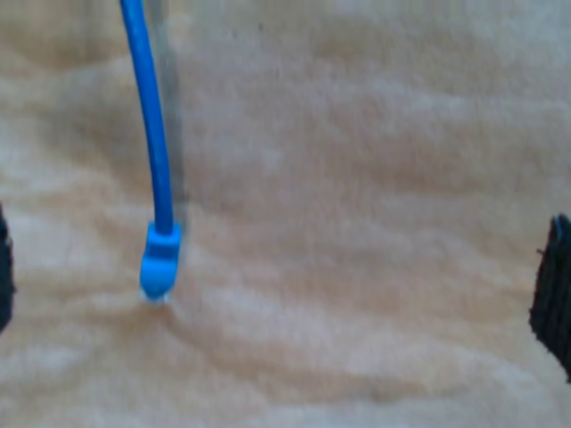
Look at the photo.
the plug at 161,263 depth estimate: 202 mm
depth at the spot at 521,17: 173 mm
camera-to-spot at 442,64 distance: 180 mm
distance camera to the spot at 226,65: 182 mm
